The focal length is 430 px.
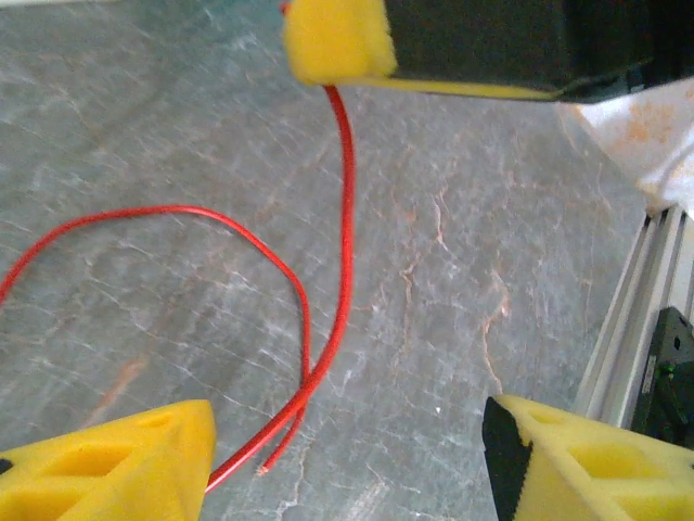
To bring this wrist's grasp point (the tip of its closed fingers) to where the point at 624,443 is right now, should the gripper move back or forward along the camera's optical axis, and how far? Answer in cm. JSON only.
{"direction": "back", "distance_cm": 2.5}

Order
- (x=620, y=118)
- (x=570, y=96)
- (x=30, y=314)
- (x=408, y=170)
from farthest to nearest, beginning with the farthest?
(x=620, y=118)
(x=408, y=170)
(x=30, y=314)
(x=570, y=96)

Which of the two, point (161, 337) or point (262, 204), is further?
point (262, 204)

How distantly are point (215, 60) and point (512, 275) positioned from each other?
0.252 metres

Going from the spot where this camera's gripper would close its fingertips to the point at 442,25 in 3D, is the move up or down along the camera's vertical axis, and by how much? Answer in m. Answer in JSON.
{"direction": "up", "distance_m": 0.079}

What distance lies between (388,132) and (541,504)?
0.946 feet

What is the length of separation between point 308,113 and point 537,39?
22.9 cm

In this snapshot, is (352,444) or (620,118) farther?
(620,118)

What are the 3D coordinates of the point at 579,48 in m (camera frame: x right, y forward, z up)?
(0.043, 0.076, 0.038)

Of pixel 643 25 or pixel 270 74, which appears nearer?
pixel 643 25

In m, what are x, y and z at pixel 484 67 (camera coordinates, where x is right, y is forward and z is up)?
(0.027, 0.080, 0.036)

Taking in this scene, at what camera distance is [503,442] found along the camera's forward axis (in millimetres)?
82

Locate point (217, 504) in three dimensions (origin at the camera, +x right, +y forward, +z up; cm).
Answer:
(-4.8, 16.4, -9.4)

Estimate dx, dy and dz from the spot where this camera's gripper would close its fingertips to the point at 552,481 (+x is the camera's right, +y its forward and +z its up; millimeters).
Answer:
(30, -31, 2)

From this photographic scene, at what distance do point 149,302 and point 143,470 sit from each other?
132mm

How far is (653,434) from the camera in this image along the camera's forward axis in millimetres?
300

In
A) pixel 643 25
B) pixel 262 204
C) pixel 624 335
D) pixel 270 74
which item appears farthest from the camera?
pixel 624 335

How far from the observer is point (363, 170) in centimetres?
28.9

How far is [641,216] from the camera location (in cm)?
47.1

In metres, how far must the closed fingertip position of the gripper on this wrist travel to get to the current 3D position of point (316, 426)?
0.111

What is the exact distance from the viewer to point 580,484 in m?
0.058

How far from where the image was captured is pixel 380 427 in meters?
0.210

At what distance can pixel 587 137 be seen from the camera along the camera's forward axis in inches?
19.66

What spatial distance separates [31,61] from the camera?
21.0 cm

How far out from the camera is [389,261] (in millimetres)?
263

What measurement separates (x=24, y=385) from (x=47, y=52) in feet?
0.553

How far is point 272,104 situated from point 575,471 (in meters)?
0.264
